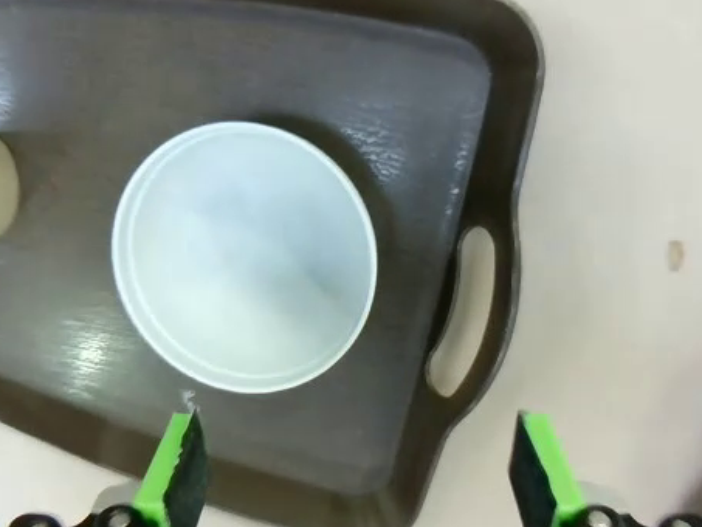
Camera-to-white bowl seen at (245,258) range? Use a full sentence.
=> From where the picture was taken, the white bowl seen at (245,258) is about 26 cm away.
Find the distance between the surface at (264,405) and the camera. Use a full sentence.
=> From where the picture was taken, the surface at (264,405) is about 30 cm away.
Say the depth of the surface at (639,129). Use a full sentence.
=> The surface at (639,129) is at a depth of 24 cm.
What is the true 3D distance from the surface at (504,192) to the white bowl seen at (245,258)? Use a full sentence.
=> The white bowl seen at (245,258) lies at a distance from the surface at (504,192) of about 12 cm.
What distance is the surface at (504,192) from the camera at? Use a full sentence.
=> The camera is separated from the surface at (504,192) by 24 cm.
Which would the camera see as farther away: the surface at (346,437) or the surface at (217,236)? Use a full sentence.
=> For the surface at (346,437) versus the surface at (217,236), the deeper object is the surface at (346,437).
